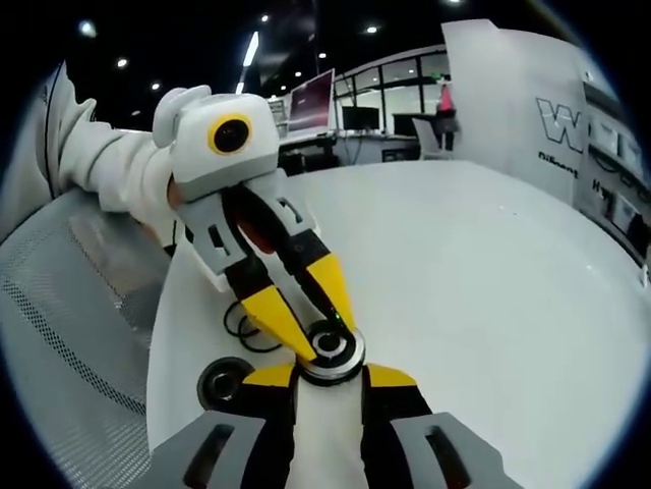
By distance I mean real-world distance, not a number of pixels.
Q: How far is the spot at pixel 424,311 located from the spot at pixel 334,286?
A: ~83 millimeters.
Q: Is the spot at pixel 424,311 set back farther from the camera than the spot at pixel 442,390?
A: Yes.
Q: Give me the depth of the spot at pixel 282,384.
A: ~82 millimeters.
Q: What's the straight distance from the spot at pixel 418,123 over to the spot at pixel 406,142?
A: ~287 millimeters.
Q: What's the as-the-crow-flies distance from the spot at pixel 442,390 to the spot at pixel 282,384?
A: ~96 millimeters.
